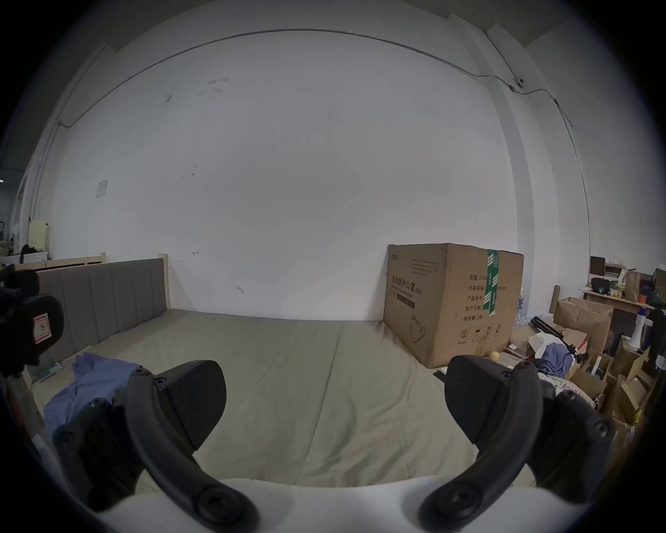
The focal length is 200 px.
What's the camera's distance to pixel (x=259, y=179)? -> Its depth is about 112.0cm.
Depth estimate for pixel (x=162, y=276), please. -> The depth is 102.7cm.
Pixel (x=324, y=218) is how far from the camera? -> It's about 118.5cm away.
Range to pixel (x=284, y=291)? -> It's 119.9cm away.
